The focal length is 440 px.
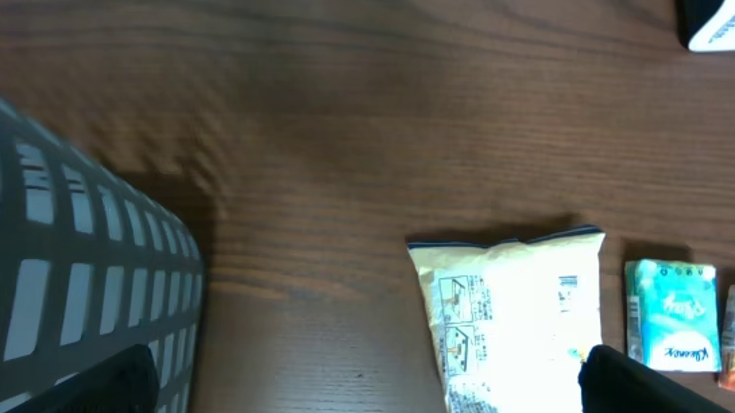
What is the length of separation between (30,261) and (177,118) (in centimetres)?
25.0

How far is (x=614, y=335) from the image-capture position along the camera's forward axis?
320 millimetres

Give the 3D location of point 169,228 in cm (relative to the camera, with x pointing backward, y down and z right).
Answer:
(-24.7, 1.3, -11.2)

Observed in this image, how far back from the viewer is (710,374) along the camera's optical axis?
31.5 cm

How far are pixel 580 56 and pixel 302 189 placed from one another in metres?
0.247

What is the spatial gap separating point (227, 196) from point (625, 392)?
0.994 feet

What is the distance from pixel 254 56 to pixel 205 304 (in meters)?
0.197

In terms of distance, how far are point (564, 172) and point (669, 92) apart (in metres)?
0.111

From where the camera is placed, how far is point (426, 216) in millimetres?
333

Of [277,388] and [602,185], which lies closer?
[277,388]

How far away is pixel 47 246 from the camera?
122mm

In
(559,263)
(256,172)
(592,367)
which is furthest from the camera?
(256,172)

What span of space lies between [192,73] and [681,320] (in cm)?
40.0

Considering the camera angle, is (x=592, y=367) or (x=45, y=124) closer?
(x=592, y=367)

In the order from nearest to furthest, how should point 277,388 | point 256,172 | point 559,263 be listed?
point 559,263, point 277,388, point 256,172

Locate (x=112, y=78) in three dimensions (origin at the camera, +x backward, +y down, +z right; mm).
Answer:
(-347, -101, -203)

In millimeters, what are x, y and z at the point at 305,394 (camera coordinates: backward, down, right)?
(-311, 136, -45)

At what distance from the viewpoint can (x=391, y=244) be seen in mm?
329

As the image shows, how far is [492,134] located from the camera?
1.126ft

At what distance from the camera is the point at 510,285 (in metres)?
0.285

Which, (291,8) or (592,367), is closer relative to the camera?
(592,367)

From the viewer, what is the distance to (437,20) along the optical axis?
0.358 m

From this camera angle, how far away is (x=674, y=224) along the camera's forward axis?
1.094 ft
